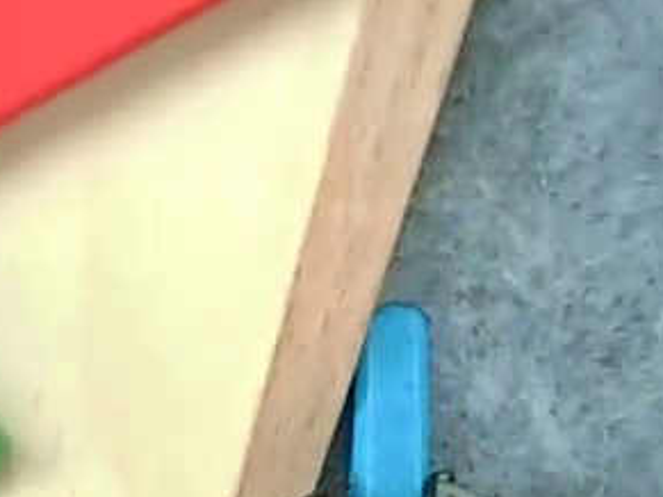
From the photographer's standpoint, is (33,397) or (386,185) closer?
(386,185)

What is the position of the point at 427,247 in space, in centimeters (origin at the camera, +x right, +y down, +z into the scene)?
(1.1, 0.0, 12.0)

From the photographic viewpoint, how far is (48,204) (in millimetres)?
121

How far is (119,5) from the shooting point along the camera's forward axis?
0.105 meters

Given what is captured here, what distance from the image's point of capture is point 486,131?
0.376 feet

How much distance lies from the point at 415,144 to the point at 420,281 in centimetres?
2.0

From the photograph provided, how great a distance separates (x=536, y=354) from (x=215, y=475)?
45 mm

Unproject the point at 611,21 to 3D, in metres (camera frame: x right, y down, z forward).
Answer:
(0.029, -0.023, 0.108)

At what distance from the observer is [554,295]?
0.121 metres

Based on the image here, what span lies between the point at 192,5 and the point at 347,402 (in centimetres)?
5.2

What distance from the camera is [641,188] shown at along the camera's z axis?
0.115 meters

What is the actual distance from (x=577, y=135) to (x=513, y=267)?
17mm

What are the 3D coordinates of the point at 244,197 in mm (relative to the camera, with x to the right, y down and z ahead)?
(-10, -6, 118)

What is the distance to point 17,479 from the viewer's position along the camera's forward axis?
13.8cm

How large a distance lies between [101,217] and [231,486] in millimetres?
39

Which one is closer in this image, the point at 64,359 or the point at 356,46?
the point at 356,46

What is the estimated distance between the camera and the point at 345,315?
4.65 inches

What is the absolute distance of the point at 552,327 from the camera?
0.122 m

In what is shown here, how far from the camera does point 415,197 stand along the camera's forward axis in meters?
0.118
